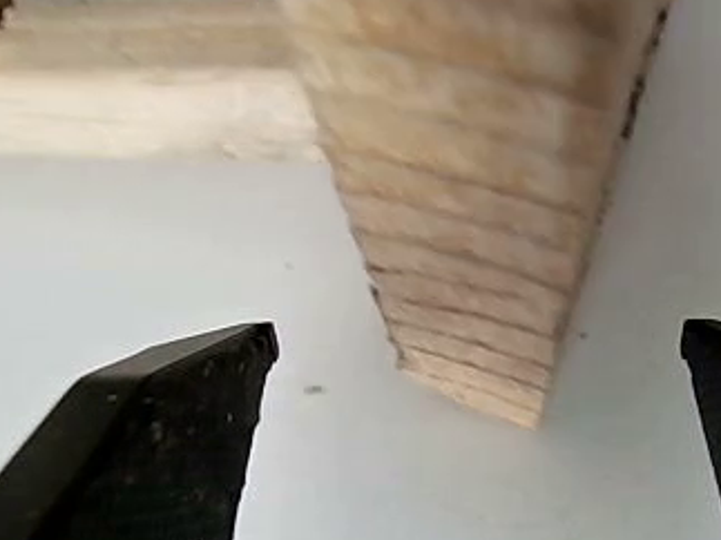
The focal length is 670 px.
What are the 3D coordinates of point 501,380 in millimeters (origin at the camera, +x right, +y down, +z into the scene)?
(21, 16, 97)

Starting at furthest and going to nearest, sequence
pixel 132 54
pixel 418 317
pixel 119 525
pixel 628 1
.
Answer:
pixel 132 54
pixel 418 317
pixel 119 525
pixel 628 1

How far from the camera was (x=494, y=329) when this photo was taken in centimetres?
8.7

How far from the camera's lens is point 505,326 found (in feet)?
0.281

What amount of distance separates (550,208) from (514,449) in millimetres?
54

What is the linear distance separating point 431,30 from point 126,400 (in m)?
0.046

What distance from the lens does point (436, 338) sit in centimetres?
9.7

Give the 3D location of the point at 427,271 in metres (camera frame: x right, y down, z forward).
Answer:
(0.008, 0.000, 0.082)

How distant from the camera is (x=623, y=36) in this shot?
44 mm

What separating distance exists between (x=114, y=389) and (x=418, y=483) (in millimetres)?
51

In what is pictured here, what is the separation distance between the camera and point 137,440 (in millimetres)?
67

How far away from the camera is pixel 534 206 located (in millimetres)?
62

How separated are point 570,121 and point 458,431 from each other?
2.65 inches

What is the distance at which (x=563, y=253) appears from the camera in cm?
6.7

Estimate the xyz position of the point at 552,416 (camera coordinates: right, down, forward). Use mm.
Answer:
(30, 23, 103)

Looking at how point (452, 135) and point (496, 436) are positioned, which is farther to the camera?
point (496, 436)

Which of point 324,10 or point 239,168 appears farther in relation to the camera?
point 239,168

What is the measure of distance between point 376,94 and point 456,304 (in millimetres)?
36

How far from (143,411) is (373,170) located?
0.106 ft

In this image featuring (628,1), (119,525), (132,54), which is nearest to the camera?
(628,1)

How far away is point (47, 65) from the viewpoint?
139 mm

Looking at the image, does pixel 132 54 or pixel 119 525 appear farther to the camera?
pixel 132 54

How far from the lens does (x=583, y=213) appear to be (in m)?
0.061
